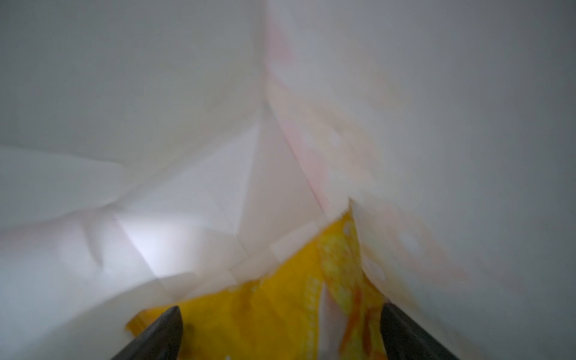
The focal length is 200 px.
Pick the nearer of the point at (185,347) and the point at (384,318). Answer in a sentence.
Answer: The point at (384,318) is nearer.
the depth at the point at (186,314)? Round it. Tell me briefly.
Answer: Close to 12 centimeters.
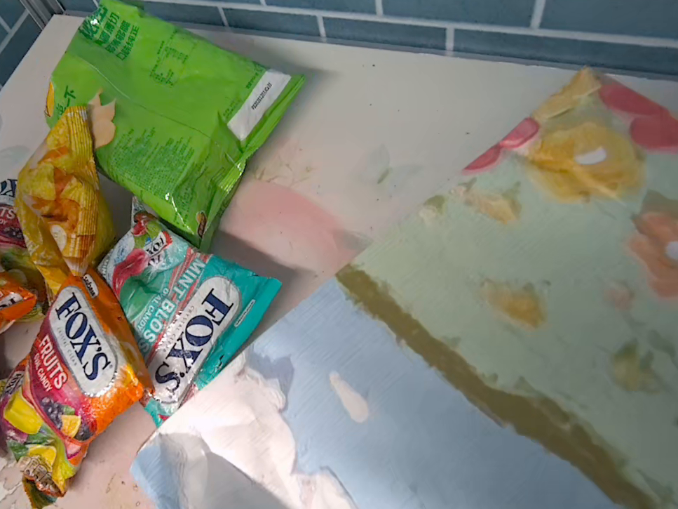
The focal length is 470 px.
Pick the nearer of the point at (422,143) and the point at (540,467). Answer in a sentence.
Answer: The point at (540,467) is nearer.
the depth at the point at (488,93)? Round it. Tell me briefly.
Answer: Close to 42 centimeters.
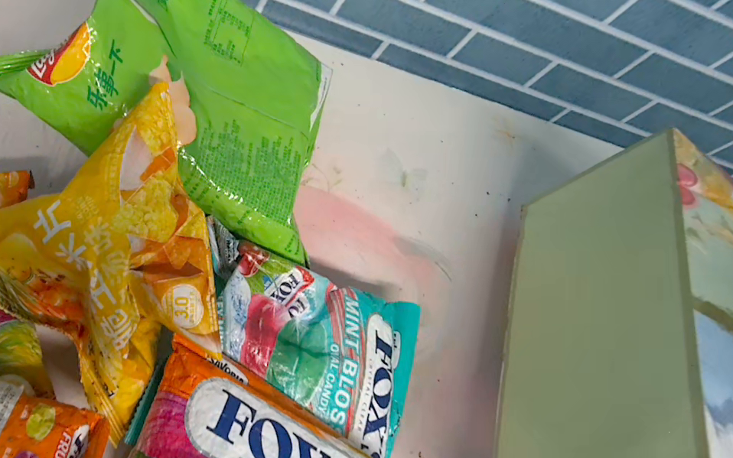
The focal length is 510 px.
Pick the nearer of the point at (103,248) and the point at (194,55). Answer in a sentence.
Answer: The point at (103,248) is nearer.
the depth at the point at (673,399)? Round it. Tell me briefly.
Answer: Close to 28 centimeters.
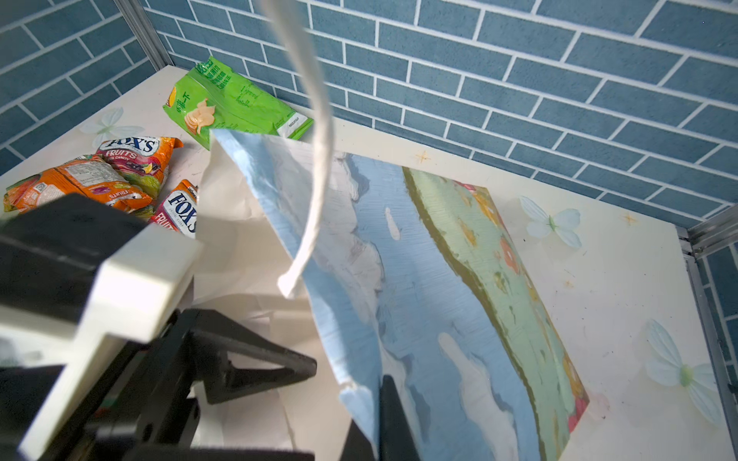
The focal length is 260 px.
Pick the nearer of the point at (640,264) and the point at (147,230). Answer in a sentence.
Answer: The point at (147,230) is nearer.
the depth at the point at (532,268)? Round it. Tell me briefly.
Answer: Close to 41 centimeters.
